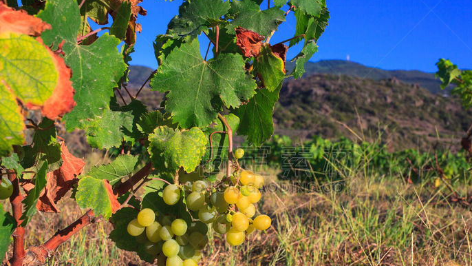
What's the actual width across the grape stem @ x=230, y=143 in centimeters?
0.4 centimeters
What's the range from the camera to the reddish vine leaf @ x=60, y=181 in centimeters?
56.0 centimeters
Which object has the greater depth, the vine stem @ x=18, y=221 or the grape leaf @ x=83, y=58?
the vine stem
